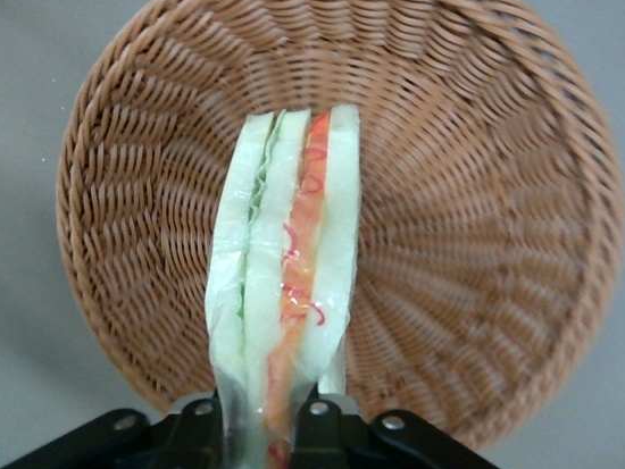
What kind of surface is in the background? The background is a plain grey surface.
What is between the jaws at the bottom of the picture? a wrapped sandwich
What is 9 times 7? 9 times 7 is 63.
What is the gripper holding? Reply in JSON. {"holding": "sandwich"}
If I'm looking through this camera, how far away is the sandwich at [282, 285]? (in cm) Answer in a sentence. The estimated depth of the sandwich at [282, 285] from the camera is 13.9cm.
